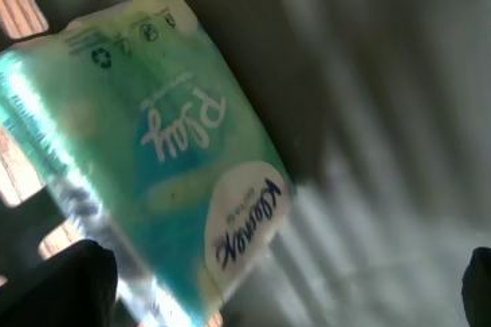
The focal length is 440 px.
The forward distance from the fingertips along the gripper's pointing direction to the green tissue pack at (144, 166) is 0.4in.
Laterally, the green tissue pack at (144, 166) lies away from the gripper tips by 1.2in left.
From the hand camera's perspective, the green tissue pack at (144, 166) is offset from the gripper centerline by 0.8in up.
